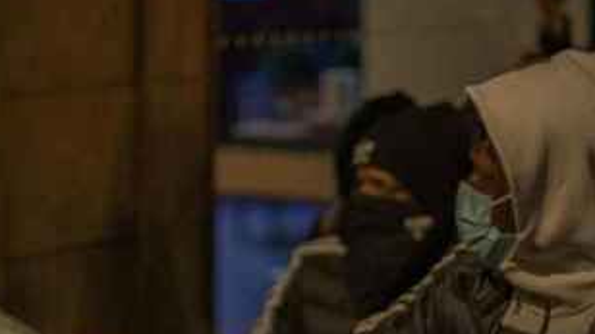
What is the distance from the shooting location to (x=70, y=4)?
20.5 feet

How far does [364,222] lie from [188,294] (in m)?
0.46

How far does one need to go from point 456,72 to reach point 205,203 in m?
3.22

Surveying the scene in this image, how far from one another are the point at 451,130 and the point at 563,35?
13.0ft

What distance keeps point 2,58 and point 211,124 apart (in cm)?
98

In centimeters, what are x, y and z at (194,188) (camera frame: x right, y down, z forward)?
(-25, 5, 676)

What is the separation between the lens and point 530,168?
459 cm

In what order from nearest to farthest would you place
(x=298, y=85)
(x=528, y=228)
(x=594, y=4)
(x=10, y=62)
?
(x=528, y=228), (x=10, y=62), (x=298, y=85), (x=594, y=4)

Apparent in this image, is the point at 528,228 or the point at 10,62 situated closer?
the point at 528,228

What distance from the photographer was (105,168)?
644 cm

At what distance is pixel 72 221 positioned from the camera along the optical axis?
6.32 metres

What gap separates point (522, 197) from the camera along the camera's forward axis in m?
4.61

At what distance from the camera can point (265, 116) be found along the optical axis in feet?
33.6

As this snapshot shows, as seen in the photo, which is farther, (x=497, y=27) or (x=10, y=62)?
(x=497, y=27)

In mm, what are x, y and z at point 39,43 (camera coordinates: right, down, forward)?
(-555, -266, 6148)

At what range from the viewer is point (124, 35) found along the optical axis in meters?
6.48

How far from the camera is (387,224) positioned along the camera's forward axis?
665cm

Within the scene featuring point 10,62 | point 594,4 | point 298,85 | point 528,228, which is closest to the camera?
point 528,228

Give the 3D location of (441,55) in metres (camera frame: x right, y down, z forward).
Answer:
(0.50, -0.39, 9.79)

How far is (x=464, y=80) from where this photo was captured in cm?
992

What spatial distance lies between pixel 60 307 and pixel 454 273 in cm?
158

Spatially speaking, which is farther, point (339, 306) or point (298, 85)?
point (298, 85)

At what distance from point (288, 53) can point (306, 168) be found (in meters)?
2.28
